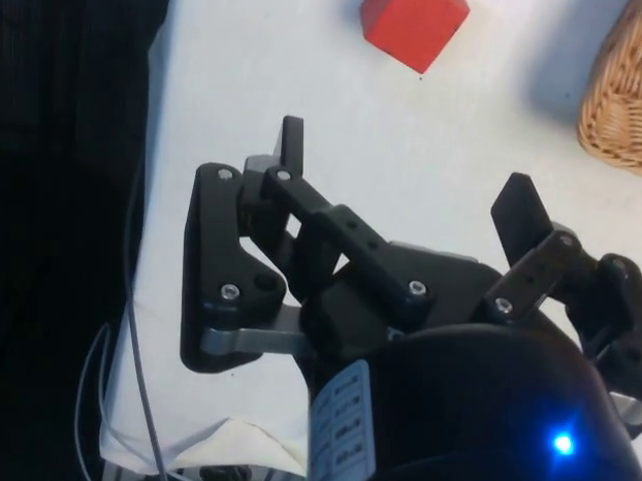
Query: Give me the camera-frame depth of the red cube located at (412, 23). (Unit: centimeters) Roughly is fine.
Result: ~40 cm
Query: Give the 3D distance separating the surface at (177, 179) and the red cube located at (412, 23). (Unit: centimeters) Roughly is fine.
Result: ~24 cm
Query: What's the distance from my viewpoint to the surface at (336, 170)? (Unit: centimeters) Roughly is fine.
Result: ~53 cm
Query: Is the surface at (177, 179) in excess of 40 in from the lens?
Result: no
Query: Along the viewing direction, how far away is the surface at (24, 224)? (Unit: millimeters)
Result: ~1370 mm
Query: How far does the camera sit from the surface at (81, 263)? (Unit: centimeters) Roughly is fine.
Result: ~130 cm
